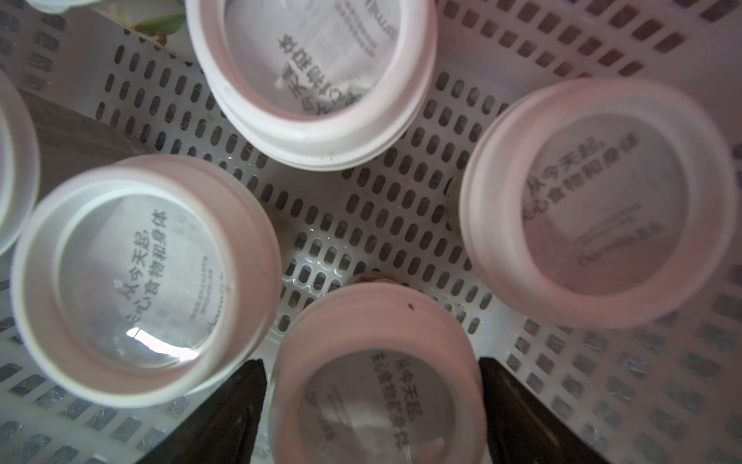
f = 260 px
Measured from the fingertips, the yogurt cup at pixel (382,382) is 0.6 inches away.
